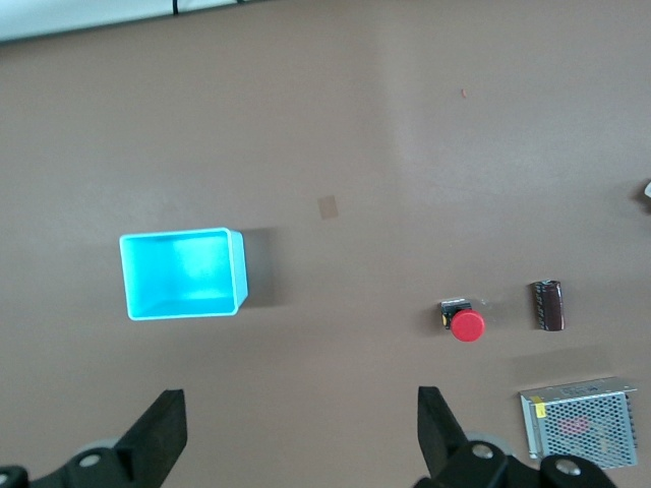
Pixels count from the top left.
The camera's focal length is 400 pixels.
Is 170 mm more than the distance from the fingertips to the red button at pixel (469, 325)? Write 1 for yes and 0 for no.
0
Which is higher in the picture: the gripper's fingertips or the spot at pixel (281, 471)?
the gripper's fingertips
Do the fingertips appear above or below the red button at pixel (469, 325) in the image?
below
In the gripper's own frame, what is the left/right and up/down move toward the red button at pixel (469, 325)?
172 mm right; 52 mm down
